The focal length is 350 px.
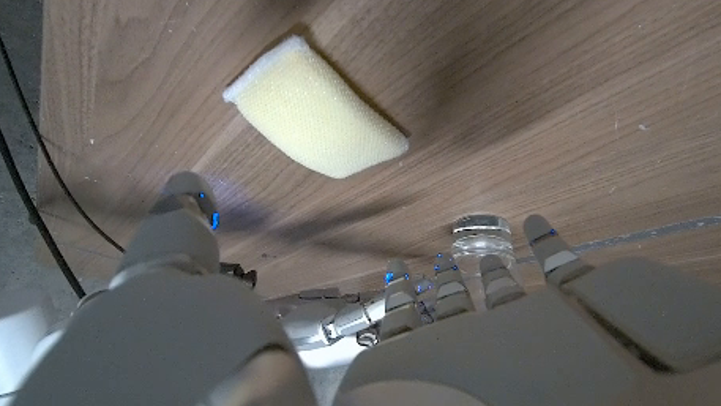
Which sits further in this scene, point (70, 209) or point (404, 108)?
point (70, 209)

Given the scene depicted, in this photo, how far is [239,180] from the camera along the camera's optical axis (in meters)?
0.357

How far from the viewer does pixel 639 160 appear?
243mm

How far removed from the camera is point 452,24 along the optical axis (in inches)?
7.19

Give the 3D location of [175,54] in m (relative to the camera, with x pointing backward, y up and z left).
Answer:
(-0.232, 0.081, 0.109)

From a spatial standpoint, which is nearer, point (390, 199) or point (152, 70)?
point (152, 70)

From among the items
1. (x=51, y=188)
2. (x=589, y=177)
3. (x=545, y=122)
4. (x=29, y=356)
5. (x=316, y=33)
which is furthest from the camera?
(x=51, y=188)

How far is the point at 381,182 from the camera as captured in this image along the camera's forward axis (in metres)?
0.322

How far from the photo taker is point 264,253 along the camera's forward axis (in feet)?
1.775

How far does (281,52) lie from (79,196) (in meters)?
0.375

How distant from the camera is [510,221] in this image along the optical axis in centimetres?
35.0

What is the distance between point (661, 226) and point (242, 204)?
43.4 cm

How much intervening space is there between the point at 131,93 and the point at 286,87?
0.426 feet

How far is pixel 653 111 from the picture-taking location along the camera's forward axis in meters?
0.205

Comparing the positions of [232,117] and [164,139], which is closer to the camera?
[232,117]

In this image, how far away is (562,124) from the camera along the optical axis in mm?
226

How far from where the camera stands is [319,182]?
338 millimetres

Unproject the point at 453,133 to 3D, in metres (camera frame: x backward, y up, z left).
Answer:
(-0.251, 0.045, -0.068)

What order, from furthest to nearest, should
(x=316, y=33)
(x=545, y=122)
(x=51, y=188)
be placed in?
(x=51, y=188)
(x=545, y=122)
(x=316, y=33)

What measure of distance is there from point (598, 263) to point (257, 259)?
1.586ft

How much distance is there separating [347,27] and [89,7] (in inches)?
5.51

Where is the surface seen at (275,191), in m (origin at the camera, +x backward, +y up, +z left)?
(-0.367, 0.009, 0.083)

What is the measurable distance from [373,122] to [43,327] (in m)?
0.313
